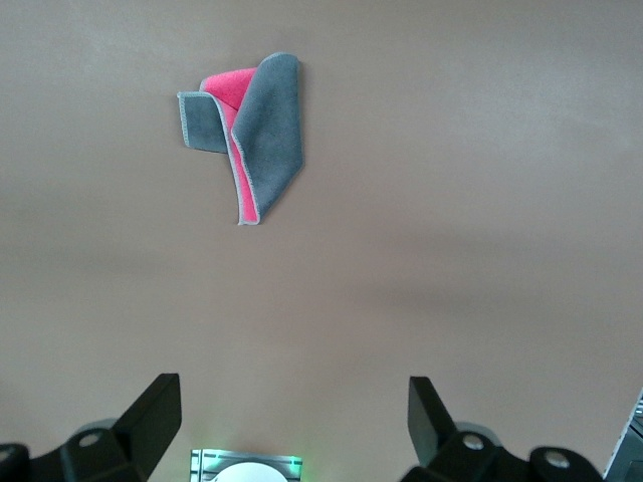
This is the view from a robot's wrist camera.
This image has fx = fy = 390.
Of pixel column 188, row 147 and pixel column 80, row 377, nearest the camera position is pixel column 188, row 147.
